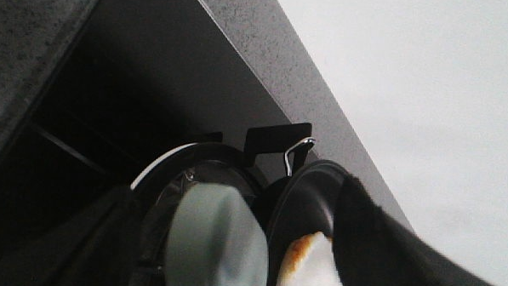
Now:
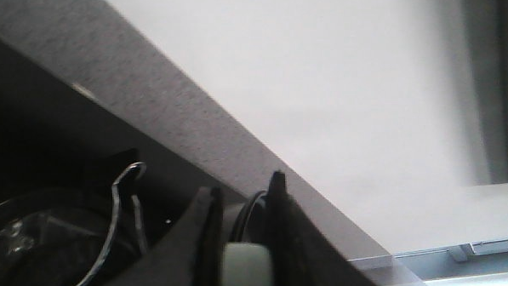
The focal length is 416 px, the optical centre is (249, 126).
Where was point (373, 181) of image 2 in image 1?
[471, 214]
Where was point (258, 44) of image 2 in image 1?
[403, 45]
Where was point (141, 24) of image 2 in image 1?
[292, 9]
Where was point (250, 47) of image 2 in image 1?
[394, 47]
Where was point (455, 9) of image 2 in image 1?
out of view
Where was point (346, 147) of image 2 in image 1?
[456, 171]
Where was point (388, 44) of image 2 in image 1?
out of view
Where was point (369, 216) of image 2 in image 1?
[451, 251]
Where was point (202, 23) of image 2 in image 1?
[353, 15]
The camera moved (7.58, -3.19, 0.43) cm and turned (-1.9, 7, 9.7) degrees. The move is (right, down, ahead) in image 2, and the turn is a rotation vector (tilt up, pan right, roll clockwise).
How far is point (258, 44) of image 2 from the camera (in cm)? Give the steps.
Match in image 1: (403, 45)
Lens distortion: small
With the camera's turn undone = (403, 45) rotated by (1.9, -7, -9.7) degrees = (332, 14)
Parallax in x = 332 - 258 = 74 px
Pixels from centre = 332 - 249 = 83 px
Depth = (focal length × move right - pixels from centre × move ahead) / parallax = (416 × 7.58 - 83 × 0.43) / 74 = (3153.28 - 35.69) / 74 = 3117.59 / 74 = 42.1 cm
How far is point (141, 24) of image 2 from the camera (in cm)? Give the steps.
Match in image 1: (292, 9)
Lens distortion: small
With the camera's turn undone = (292, 9) rotated by (1.9, -7, -9.7) degrees = (220, -7)
Parallax in x = 220 - 141 = 79 px
Pixels from centre = 220 - 249 = -29 px
Depth = (focal length × move right - pixels from centre × move ahead) / parallax = (416 × 7.58 - (-29) × 0.43) / 79 = (3153.28 - (-12.47)) / 79 = 3165.75 / 79 = 40.1 cm
